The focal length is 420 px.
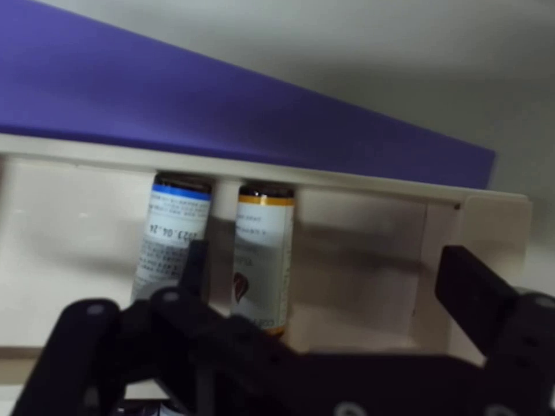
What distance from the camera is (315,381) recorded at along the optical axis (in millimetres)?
77

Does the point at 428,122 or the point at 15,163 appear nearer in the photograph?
the point at 15,163

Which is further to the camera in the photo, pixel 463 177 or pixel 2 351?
pixel 463 177

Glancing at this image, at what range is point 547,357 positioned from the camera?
0.299 feet

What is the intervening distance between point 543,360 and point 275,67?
5.87 inches

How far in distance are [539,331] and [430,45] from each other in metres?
0.16

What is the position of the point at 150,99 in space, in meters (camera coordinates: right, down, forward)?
(-0.054, -0.046, 0.176)

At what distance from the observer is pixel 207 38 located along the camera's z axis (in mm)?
182

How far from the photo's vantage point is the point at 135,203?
17.5 cm

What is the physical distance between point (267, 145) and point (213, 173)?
41mm

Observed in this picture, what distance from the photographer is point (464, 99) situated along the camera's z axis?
0.728ft

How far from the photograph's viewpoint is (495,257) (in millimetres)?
196

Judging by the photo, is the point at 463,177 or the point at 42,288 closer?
the point at 42,288

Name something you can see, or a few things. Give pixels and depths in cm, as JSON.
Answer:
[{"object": "table", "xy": [395, 34], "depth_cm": 20.8}, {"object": "blue-banded bottle", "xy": [171, 231], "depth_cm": 15.7}, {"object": "purple mat", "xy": [48, 75], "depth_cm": 16.4}, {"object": "tray", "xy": [65, 248], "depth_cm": 16.8}, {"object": "orange-banded bottle", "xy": [263, 260], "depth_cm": 16.8}]

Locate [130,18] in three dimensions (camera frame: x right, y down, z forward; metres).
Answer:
(-0.061, -0.079, 0.172)

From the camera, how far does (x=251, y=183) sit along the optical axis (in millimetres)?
176

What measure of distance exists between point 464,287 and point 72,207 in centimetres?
15.0

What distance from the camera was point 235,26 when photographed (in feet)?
0.61
